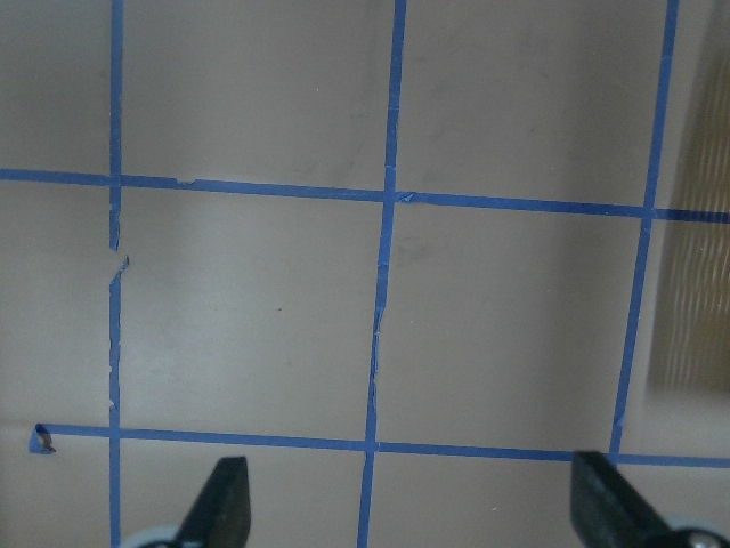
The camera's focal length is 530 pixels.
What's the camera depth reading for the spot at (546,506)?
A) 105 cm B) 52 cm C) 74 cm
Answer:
B) 52 cm
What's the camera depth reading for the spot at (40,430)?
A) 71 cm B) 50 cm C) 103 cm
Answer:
B) 50 cm
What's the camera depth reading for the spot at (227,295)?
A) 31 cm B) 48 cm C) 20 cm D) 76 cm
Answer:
B) 48 cm
